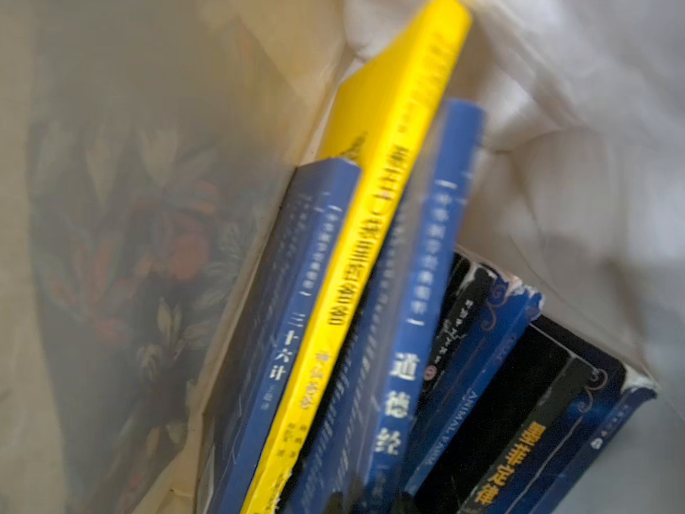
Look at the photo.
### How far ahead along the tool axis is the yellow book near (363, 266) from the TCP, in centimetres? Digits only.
4.4

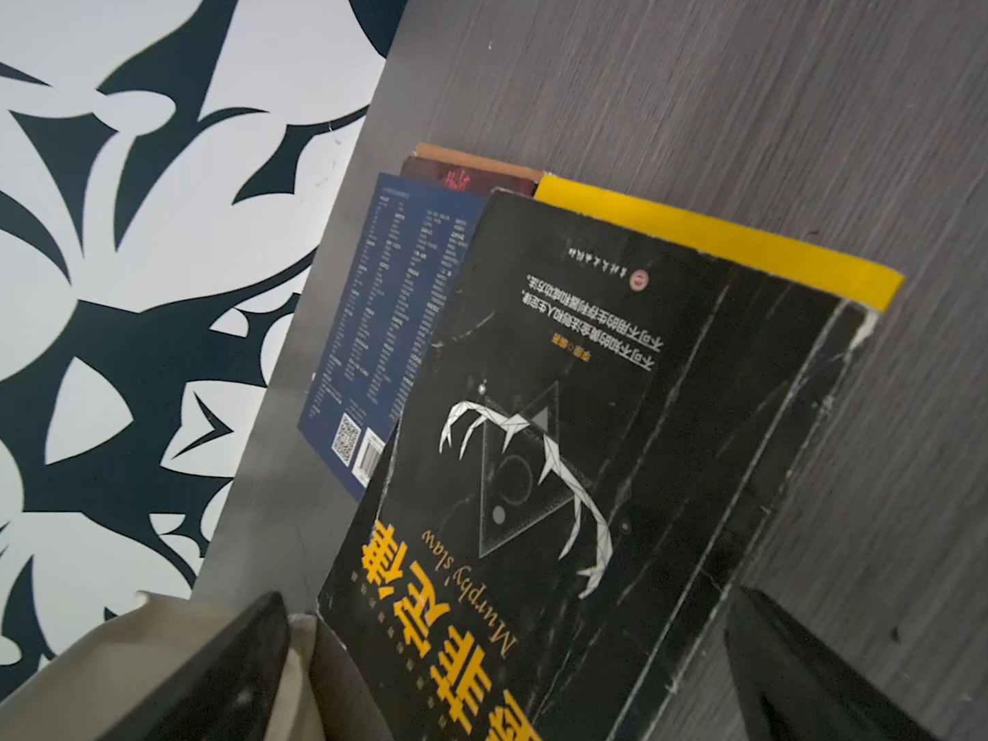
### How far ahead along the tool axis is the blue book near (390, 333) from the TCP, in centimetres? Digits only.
19.8

